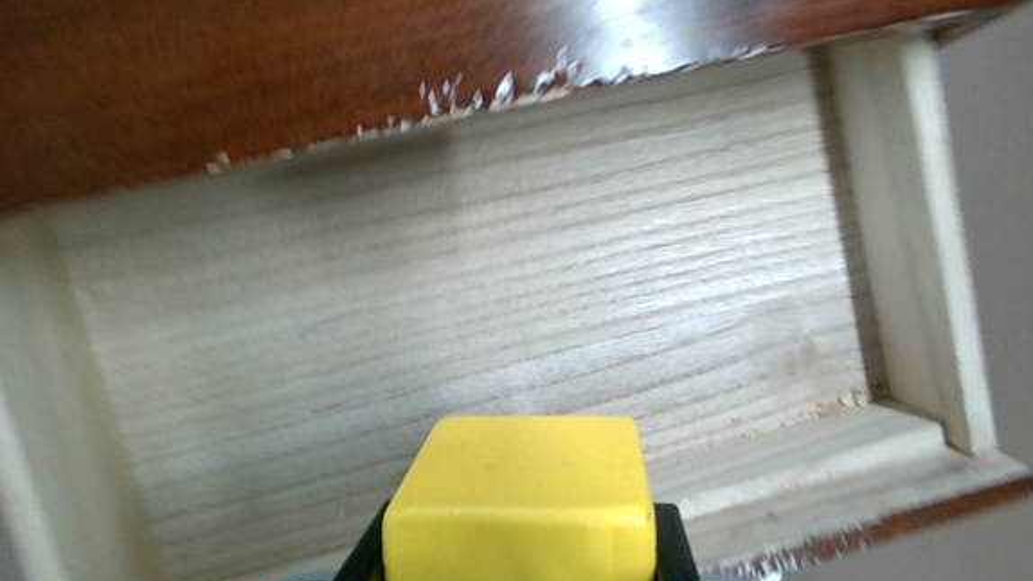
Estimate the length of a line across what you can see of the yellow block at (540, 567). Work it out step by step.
True size ~ 4.9 cm
Endpoints: (386, 567), (654, 567)
Size in pixels = 654 - 386 = 268 px
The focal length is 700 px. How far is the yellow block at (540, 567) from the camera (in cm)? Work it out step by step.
Distance from the camera = focal length * true size / size in pixels = 700 * 4.9 / 268 = 12.8 cm
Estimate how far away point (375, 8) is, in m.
0.181
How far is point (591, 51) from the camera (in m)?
0.188
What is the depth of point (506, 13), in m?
0.185
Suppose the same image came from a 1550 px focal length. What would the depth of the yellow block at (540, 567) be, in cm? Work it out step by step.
Distance from the camera = focal length * true size / size in pixels = 1550 * 4.9 / 268 = 28.3 cm
